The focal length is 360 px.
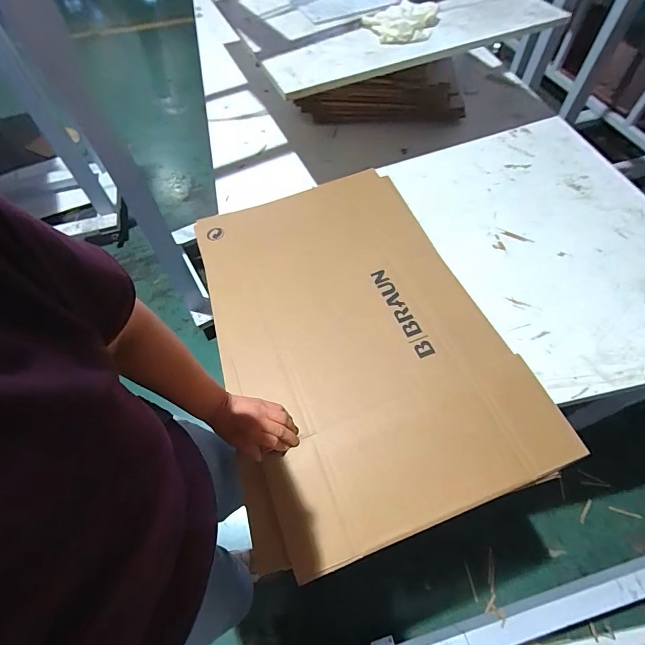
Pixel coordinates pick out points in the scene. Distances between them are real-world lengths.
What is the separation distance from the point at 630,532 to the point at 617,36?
1953 millimetres

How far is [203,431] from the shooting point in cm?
61.9

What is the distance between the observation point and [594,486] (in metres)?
1.225

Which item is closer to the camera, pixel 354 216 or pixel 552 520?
pixel 354 216

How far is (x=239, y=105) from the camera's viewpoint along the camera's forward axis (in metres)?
1.239

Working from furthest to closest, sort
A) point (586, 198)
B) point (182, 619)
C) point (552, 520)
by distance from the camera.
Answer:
point (552, 520) → point (586, 198) → point (182, 619)

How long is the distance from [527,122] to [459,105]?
26.6 cm

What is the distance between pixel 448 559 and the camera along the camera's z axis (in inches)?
42.50

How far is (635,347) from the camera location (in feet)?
2.377

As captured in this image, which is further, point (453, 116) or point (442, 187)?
point (453, 116)

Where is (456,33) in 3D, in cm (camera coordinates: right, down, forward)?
(35.5, -76.8, 99.6)

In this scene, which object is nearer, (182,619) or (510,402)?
(182,619)

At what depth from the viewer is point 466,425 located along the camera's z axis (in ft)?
1.900

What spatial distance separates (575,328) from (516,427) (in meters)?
0.320

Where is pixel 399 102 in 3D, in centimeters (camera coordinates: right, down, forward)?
(22.6, -65.3, 110.0)

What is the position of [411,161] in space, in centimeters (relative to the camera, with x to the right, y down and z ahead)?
(26.7, -48.4, 110.4)

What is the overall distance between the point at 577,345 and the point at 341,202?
0.609m

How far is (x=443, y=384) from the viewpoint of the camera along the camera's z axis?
0.626 meters

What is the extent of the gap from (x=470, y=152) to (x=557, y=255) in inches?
17.16

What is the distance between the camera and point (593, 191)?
101.0 cm

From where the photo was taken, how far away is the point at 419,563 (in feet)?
3.500

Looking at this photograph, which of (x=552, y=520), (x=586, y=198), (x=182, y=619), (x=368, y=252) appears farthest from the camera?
(x=552, y=520)

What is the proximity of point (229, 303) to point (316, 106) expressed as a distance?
75.9cm
